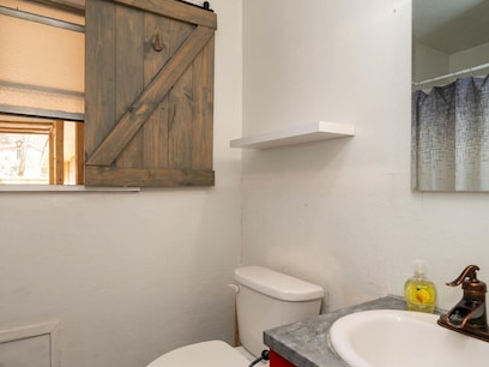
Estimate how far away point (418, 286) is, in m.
0.962
